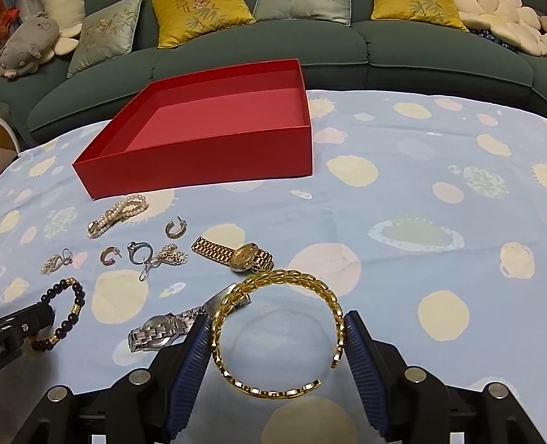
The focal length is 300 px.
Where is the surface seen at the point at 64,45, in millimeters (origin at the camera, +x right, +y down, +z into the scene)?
(-1093, -956, 1066)

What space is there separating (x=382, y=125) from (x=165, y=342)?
31.2 centimetres

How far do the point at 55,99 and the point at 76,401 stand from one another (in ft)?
4.43

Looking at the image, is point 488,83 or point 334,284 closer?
point 334,284

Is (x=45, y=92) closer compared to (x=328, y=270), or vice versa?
(x=328, y=270)

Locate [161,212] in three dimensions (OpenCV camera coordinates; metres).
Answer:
(-0.099, -0.009, 0.252)

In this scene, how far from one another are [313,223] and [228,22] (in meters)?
1.17

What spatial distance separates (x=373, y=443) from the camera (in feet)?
0.36

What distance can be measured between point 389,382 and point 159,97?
49.1 centimetres

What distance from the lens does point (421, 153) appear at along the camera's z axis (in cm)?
27.4

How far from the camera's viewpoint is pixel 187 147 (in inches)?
9.48

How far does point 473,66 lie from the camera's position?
0.72 meters

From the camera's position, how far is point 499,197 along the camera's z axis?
217mm

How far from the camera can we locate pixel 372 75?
819 millimetres

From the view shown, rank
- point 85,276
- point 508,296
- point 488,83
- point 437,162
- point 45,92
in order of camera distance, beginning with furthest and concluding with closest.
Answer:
point 45,92
point 488,83
point 437,162
point 85,276
point 508,296

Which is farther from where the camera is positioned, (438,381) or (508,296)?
(508,296)

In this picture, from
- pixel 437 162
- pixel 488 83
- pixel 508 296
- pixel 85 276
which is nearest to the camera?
pixel 508 296

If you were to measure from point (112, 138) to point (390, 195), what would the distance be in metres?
0.32

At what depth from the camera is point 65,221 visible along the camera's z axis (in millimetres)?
270

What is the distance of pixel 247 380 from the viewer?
0.14m

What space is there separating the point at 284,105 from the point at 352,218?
22.7 centimetres

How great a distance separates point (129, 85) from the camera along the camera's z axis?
87.5cm

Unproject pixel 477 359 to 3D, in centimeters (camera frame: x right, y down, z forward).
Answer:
(11.8, 7.7, 12.8)
